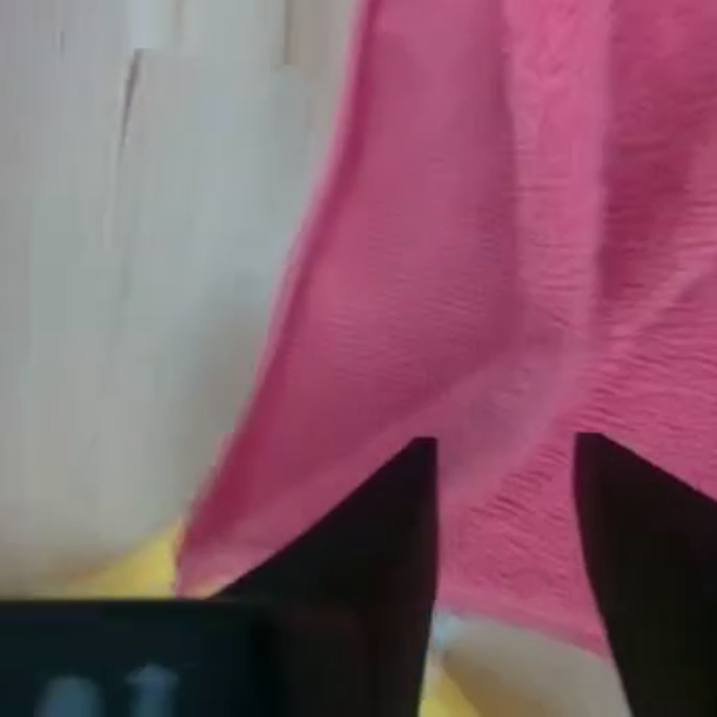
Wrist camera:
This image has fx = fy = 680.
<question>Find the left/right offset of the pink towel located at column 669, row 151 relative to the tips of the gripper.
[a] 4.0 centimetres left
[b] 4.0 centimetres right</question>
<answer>b</answer>
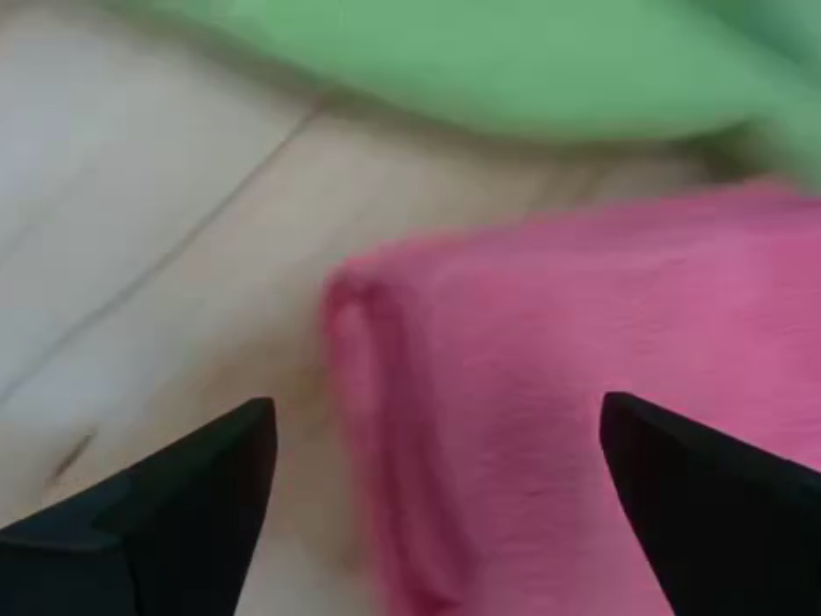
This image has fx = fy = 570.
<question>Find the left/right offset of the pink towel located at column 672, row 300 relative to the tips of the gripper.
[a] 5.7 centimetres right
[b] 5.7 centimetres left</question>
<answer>a</answer>
